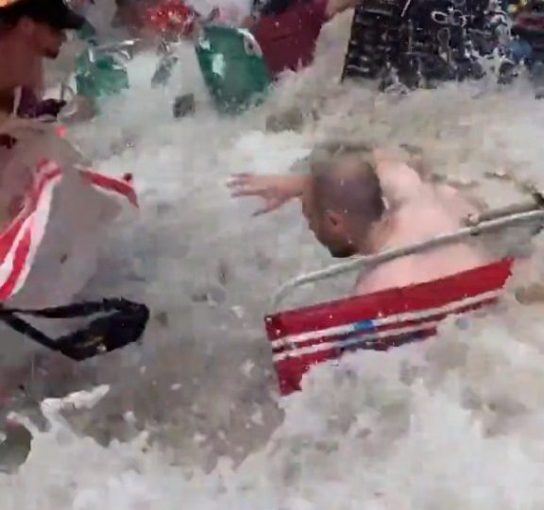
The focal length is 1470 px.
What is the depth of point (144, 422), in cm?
321.8
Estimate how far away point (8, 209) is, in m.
3.38
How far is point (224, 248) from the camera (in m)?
3.48
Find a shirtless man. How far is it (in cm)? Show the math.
Pixel: (374, 214)
Edge pixels: (236, 177), (489, 260)
Size in pixels = √((489 - 236)² + (260 - 177)²) = 266 px
True size ≈ 62.0 cm
Distance = focal length × true size / size in pixels = 1470 × 62.0 / 266 = 342.6 cm
